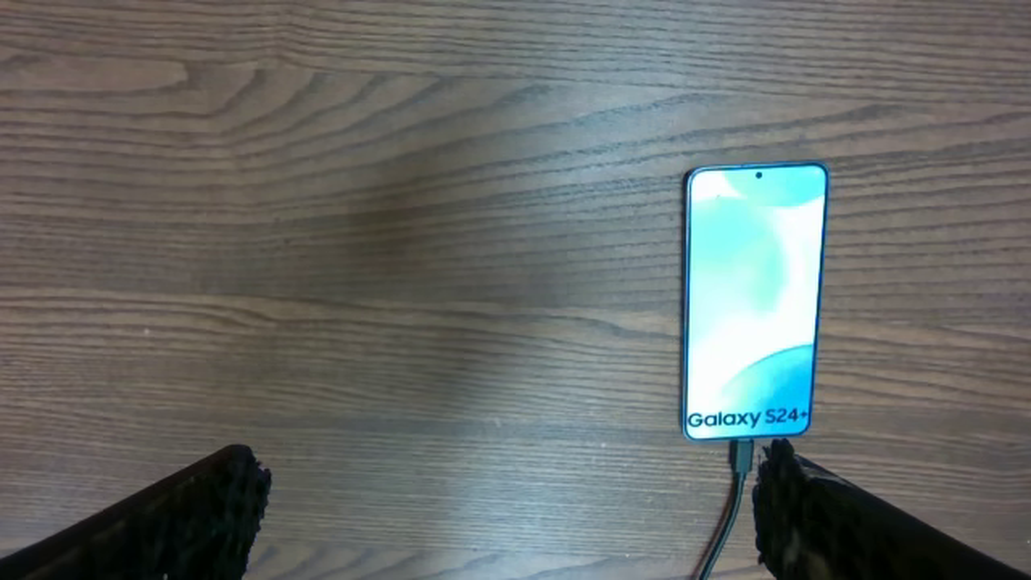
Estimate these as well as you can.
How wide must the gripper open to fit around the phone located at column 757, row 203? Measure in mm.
Approximately 75 millimeters.
